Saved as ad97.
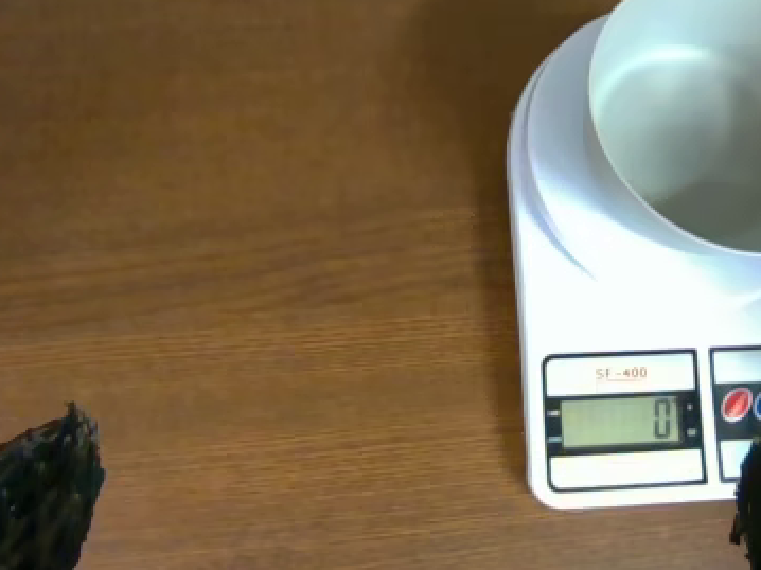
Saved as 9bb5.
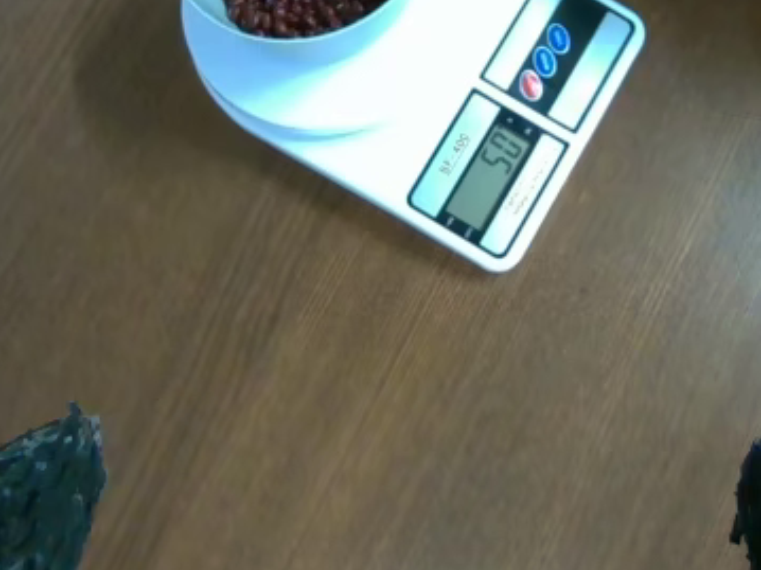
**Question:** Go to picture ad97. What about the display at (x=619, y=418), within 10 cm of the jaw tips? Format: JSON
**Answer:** {"result": false}

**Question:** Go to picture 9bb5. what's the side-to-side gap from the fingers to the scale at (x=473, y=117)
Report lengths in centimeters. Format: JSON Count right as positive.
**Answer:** {"right_cm": 2.1}

